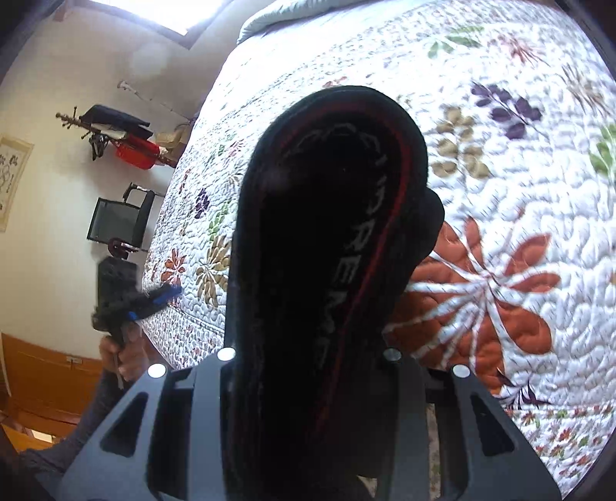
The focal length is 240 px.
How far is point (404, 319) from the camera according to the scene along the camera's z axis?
0.654ft

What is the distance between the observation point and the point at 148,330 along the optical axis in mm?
697

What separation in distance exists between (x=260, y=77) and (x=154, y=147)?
1797mm

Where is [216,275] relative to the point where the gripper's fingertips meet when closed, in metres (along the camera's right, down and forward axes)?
(-0.185, 0.009, 0.311)

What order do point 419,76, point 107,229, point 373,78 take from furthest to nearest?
1. point 107,229
2. point 373,78
3. point 419,76

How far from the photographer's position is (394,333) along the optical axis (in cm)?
20.2

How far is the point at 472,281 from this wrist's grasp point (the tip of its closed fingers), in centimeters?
14.3

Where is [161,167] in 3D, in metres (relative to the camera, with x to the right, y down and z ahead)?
(-1.641, -0.942, 2.121)

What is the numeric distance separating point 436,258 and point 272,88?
65.9 centimetres

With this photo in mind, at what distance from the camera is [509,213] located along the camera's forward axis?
15.2cm

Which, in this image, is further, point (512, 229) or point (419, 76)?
point (419, 76)

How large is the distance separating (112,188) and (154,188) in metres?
0.514

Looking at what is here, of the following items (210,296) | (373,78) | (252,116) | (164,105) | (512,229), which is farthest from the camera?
(164,105)

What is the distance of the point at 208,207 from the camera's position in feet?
1.798

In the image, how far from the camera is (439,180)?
0.674 feet

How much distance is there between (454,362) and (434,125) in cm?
25.0

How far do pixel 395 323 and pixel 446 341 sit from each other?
0.173 feet

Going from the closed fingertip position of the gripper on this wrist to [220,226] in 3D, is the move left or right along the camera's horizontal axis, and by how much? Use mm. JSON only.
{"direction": "left", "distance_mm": 193}

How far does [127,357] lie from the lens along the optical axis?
27.4cm

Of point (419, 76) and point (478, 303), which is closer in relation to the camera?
point (478, 303)

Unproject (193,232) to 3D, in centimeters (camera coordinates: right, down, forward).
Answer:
(-30.7, -5.1, 56.9)

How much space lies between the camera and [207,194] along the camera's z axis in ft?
1.908

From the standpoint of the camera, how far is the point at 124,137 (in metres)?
1.447

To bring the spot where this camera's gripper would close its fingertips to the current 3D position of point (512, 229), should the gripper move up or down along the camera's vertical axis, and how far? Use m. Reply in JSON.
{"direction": "up", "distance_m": 0.056}

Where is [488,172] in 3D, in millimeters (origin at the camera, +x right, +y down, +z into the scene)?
(173, -78, 170)

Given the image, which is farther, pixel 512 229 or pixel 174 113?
pixel 174 113

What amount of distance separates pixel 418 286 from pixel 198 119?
1.289 meters
